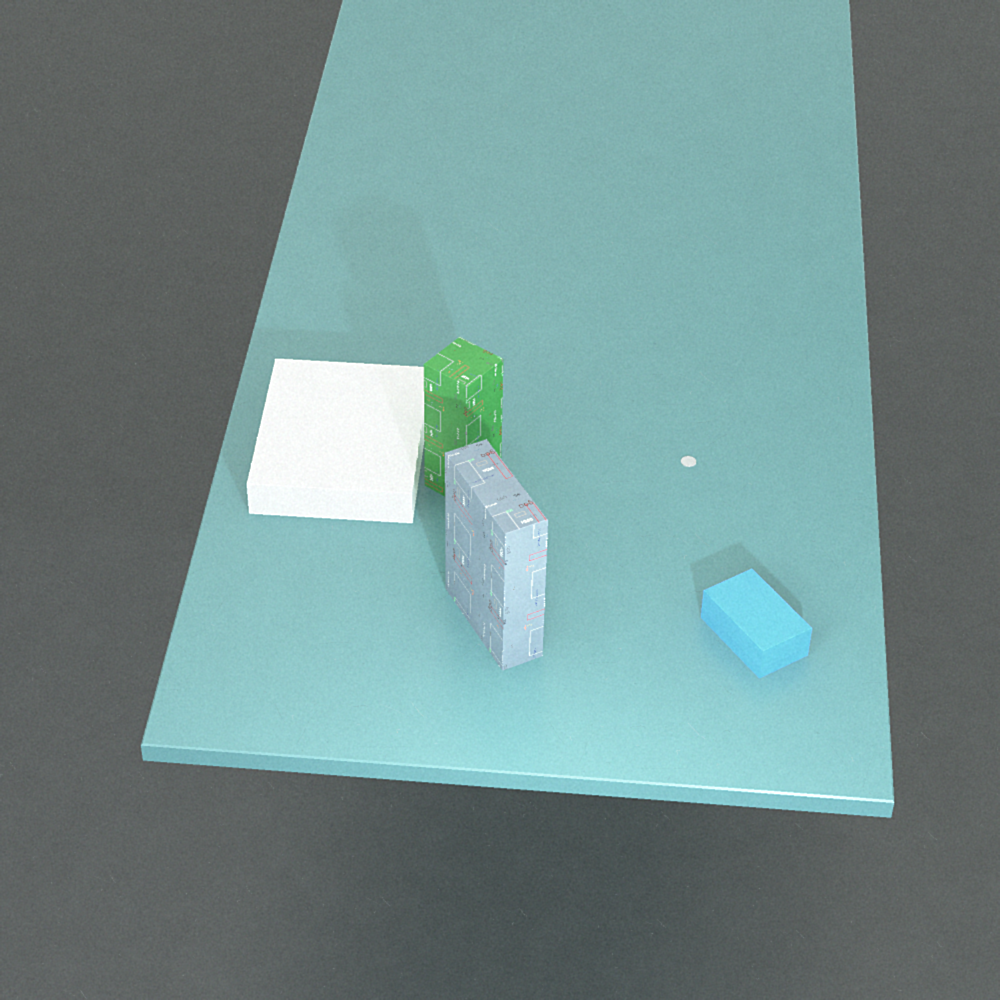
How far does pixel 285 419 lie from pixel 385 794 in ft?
3.26

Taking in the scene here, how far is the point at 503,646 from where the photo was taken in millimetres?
2645

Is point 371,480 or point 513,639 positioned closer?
point 513,639

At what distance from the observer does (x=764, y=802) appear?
8.379 feet

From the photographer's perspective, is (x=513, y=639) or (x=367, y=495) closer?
(x=513, y=639)

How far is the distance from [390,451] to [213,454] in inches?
59.67

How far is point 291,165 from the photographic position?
507.4cm

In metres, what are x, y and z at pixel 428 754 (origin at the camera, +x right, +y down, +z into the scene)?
(-0.082, 0.293, 2.575)

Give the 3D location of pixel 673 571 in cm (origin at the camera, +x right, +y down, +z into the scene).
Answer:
(21.7, 9.0, 280.3)

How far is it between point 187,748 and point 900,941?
1422 millimetres

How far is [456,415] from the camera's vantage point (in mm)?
2789

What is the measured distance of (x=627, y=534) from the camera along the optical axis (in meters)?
2.85

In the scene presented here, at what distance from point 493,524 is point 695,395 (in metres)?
0.60

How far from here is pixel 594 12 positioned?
3803 millimetres

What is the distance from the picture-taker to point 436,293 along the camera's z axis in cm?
321.8

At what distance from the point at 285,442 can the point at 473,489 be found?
40.8cm

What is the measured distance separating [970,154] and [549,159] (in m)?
1.97

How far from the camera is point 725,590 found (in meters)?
2.71

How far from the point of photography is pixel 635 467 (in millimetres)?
2947

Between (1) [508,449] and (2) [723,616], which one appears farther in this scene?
(1) [508,449]

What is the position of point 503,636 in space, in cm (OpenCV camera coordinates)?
(0.4, 16.1, 263.4)
